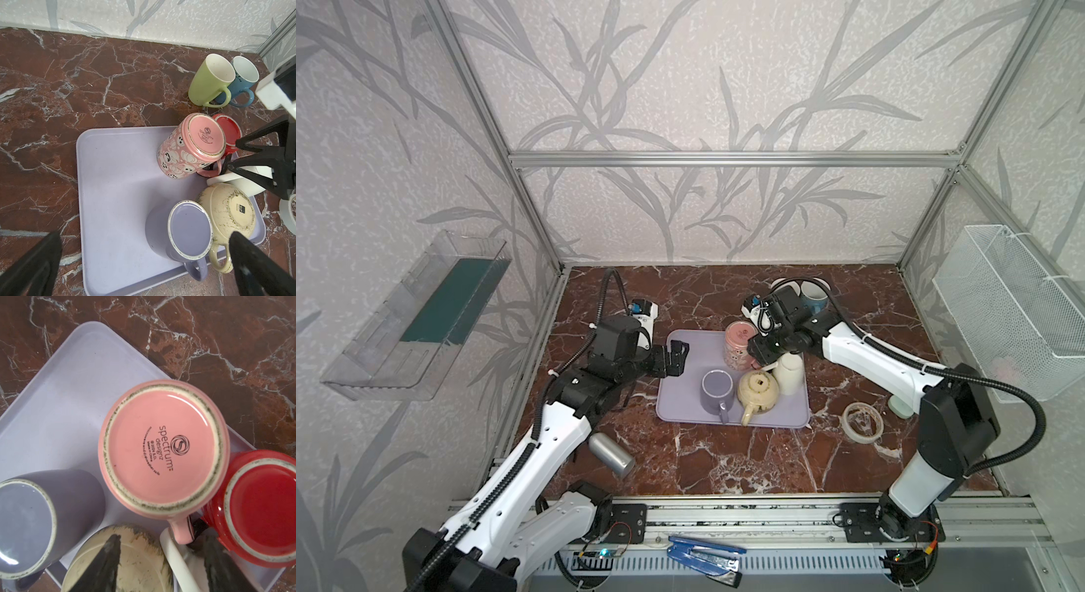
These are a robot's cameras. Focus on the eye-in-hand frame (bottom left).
Question: Where do I need to move, side to side and up and down, to be pointing at the pink patterned mug at (162,448)?
(A) right: 0.3 centimetres, then up: 3.8 centimetres
(B) right: 0.3 centimetres, then down: 3.8 centimetres
Answer: A

Question: Along the approach axis, how far is the pink patterned mug at (162,448) ahead of the jaws?
(A) 6.3 centimetres
(B) 3.4 centimetres
Answer: B

